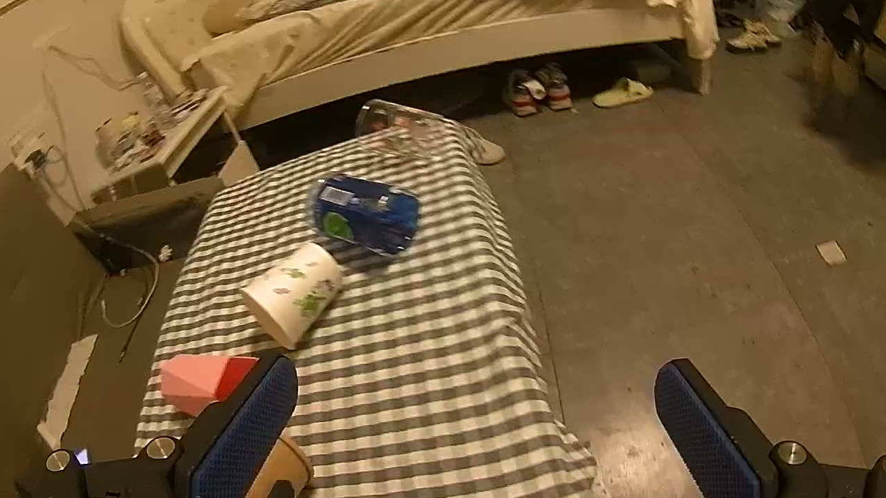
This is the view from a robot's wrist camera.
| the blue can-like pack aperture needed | 6.2 cm |
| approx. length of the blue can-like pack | 11.0 cm |
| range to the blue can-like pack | 38.4 cm |
